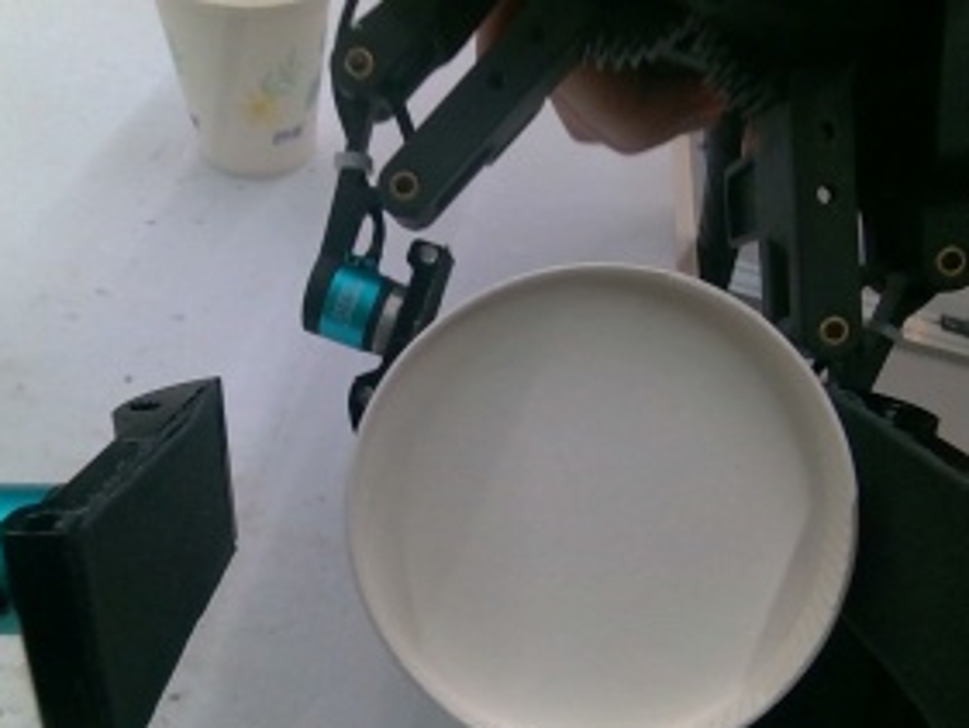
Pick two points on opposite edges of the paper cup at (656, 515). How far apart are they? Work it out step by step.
Physical size ≈ 5.6 cm
Edge pixels: (350, 515), (853, 515)
Apparent size = 853 - 350 = 503 px
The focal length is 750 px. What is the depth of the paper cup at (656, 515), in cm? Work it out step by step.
Distance from the camera = focal length × physical size / apparent size = 750 × 5.6 / 503 = 8.3 cm
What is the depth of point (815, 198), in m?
0.126
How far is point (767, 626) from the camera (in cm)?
8.4
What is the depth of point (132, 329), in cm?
27.5
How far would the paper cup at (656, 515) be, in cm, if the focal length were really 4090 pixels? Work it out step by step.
Distance from the camera = focal length × physical size / apparent size = 4090 × 5.6 / 503 = 45.5 cm
